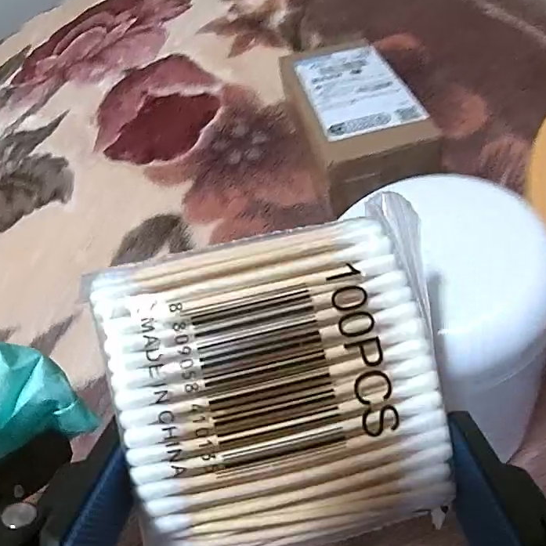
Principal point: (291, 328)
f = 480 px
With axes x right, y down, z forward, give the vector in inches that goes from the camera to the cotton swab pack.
(-0.1, 0.6, 3.9)
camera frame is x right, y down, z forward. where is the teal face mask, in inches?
(-3.9, 1.4, 6.4)
